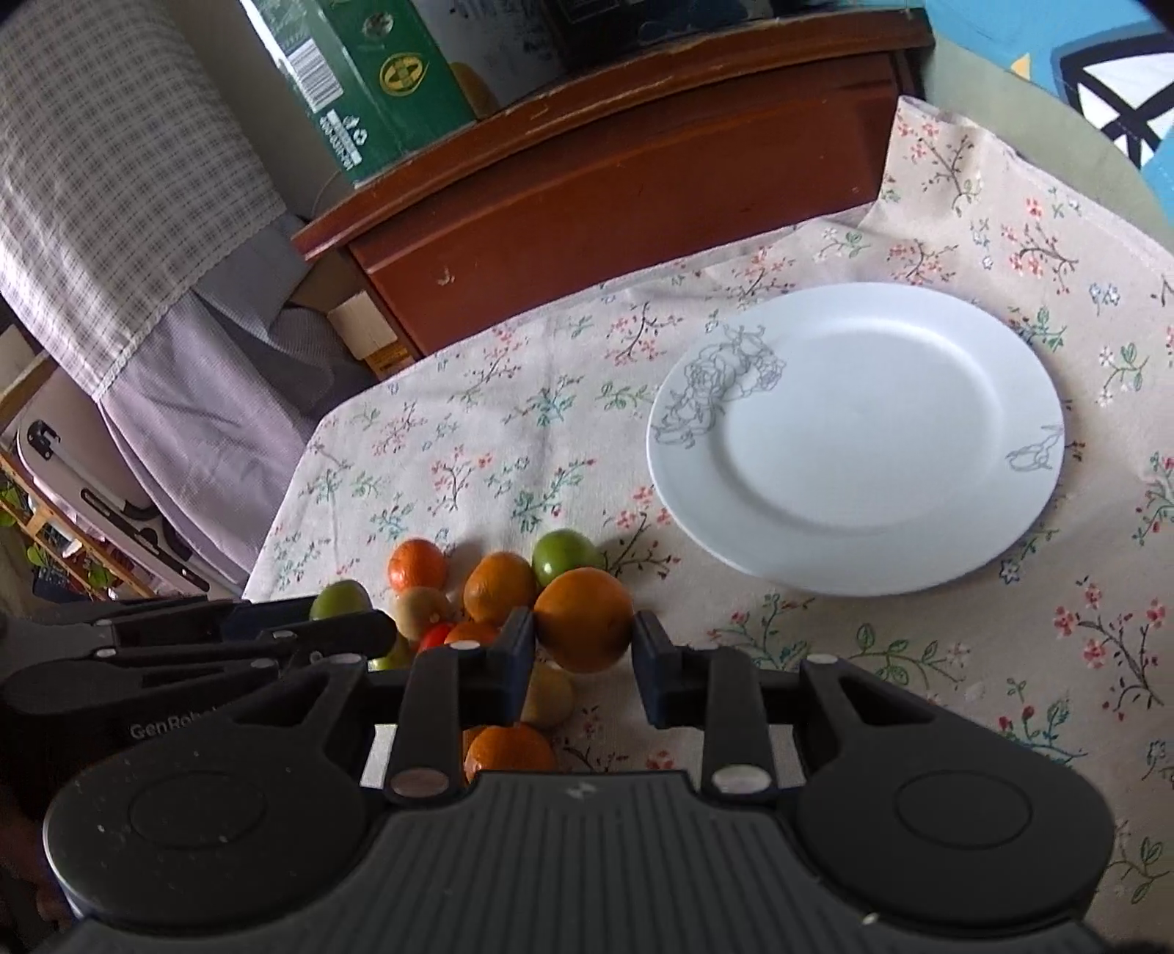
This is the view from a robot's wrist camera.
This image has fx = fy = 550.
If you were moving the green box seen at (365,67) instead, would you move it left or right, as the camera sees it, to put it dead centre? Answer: right
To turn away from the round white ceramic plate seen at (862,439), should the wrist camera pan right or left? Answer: left
